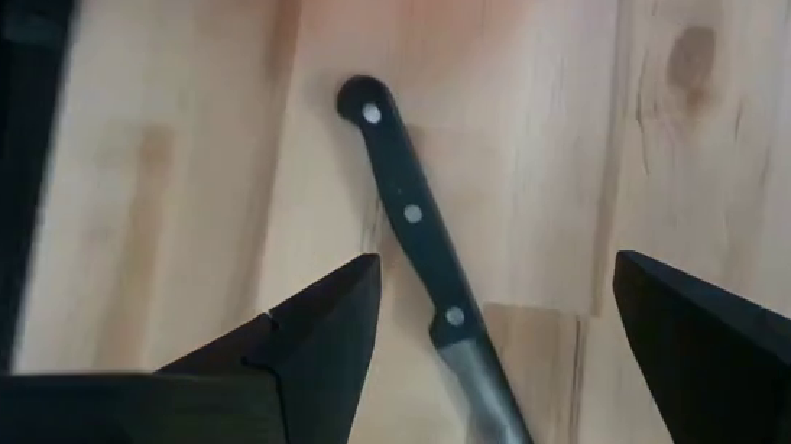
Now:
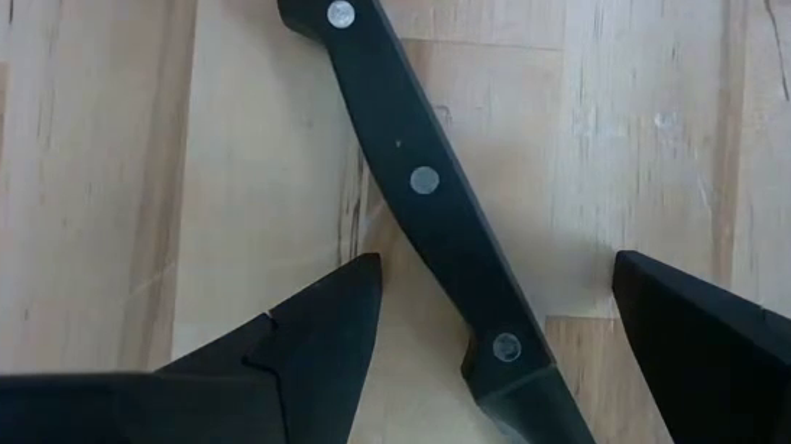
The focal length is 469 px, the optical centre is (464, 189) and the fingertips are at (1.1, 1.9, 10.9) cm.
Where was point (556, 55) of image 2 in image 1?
[502, 142]
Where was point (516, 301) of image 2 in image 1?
[463, 289]
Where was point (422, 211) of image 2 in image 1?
[411, 232]
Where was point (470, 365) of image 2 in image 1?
[433, 327]
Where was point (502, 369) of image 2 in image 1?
[452, 330]
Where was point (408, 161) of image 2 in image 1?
[404, 201]
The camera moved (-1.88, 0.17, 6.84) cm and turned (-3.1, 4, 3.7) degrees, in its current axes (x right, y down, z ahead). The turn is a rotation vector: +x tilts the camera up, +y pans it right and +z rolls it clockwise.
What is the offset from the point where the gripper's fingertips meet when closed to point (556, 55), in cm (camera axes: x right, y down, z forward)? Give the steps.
In image 1: (502, 142)
Lens distortion: small
Without the rotation = (502, 142) rotated by (3.1, -4, -3.7) degrees = (465, 115)
Shift in x = 465 - 556 = -91 px
Pixels from centre = 465 - 464 = 1 px
Depth = (focal length × move right - pixels from centre × move ahead) / shift = (469 × (-1.88) - 1 × 6.84) / (-91) = (-881.72 - 6.84) / (-91) = -888.56 / (-91) = 9.8 cm
Right of the camera = (x - centre x) × depth / focal length = (556 - 464) × 9.8 / 469 = 1.9 cm
Down from the camera = (y - centre y) × depth / focal length = (55 - 189) × 9.8 / 469 = -2.8 cm
Offset = (right, down, depth) - fingertips = (1.9, -2.8, 9.8) - (1.1, 1.9, 10.9) = (0.8, -4.7, -1.1) cm
Would the fingertips close on that exact spot? no
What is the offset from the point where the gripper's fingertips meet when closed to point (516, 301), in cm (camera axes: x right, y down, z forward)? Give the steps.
In image 1: (463, 289)
Lens distortion: small
Without the rotation = (463, 289) rotated by (3.1, -4, -3.7) degrees = (436, 264)
Shift in x = 436 - 516 = -80 px
Pixels from centre = 436 - 464 = -28 px
Depth = (focal length × move right - pixels from centre × move ahead) / shift = (469 × (-1.88) - (-28) × 6.84) / (-80) = (-881.72 - (-191.52)) / (-80) = -690.2 / (-80) = 8.6 cm
Right of the camera = (x - centre x) × depth / focal length = (516 - 464) × 8.6 / 469 = 1.0 cm
Down from the camera = (y - centre y) × depth / focal length = (301 - 189) × 8.6 / 469 = 2.1 cm
Offset = (right, down, depth) - fingertips = (1.0, 2.1, 8.6) - (1.1, 1.9, 10.9) = (-0.1, 0.2, -2.3) cm
Would the fingertips close on that exact spot? yes
